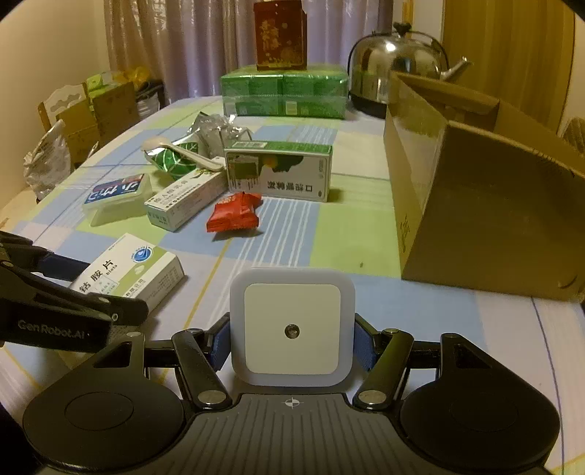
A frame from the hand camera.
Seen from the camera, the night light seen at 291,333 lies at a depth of 11 centimetres.
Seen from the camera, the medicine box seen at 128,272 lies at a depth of 18 centimetres.
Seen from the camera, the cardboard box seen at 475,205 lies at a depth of 15 centimetres.
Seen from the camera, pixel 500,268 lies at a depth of 18 centimetres.
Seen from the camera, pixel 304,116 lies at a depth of 51 centimetres.
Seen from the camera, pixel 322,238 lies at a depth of 25 centimetres.
